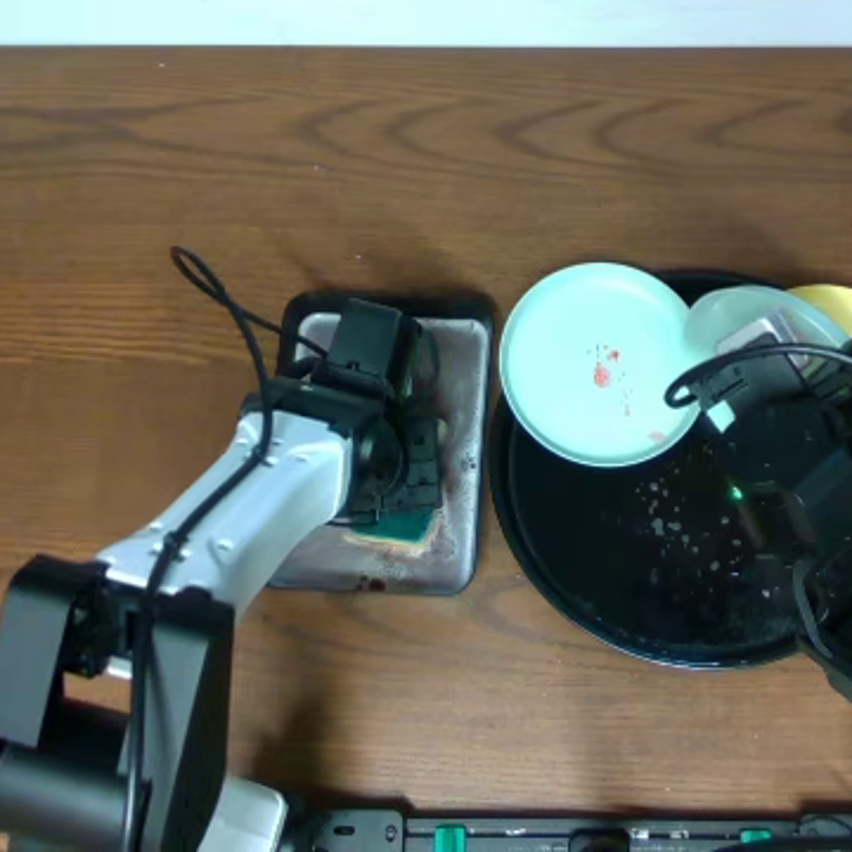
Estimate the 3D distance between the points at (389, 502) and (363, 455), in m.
0.171
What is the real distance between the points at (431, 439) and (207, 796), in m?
0.376
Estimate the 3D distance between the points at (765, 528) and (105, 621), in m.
0.320
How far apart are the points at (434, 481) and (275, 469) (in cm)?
25.1
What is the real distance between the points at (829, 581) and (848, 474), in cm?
6.1
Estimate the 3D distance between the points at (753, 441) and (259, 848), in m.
0.388
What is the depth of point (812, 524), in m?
0.521
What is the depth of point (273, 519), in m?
0.544
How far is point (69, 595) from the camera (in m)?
0.447
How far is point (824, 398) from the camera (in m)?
0.637
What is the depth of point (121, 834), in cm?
44.1
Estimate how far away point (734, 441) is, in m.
0.557
